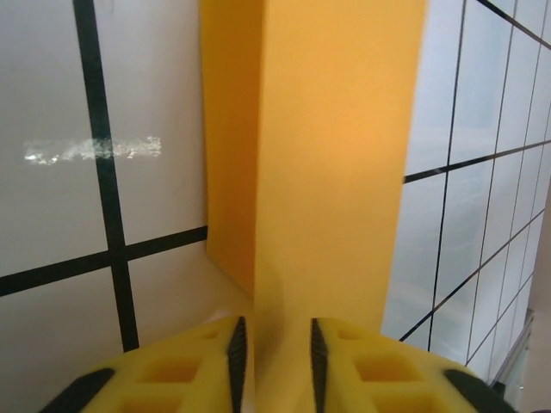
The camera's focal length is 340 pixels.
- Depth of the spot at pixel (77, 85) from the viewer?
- approx. 69 mm
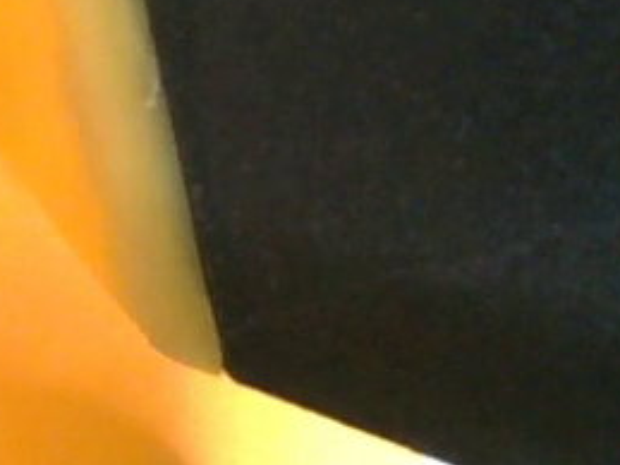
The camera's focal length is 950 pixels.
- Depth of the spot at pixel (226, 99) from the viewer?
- approx. 47 mm
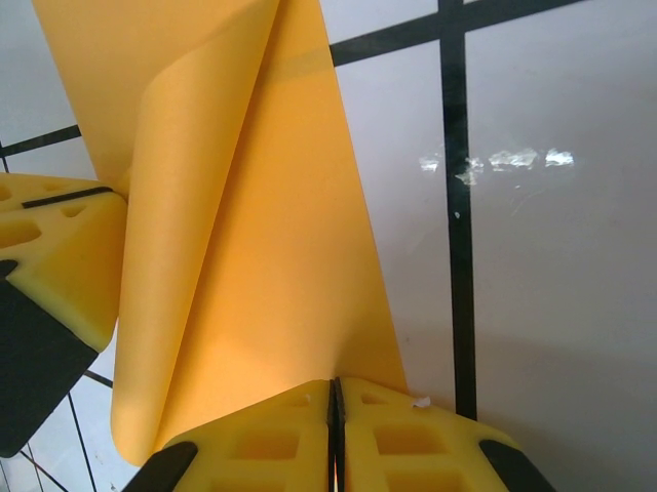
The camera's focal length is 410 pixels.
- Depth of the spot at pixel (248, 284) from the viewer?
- approx. 102 mm
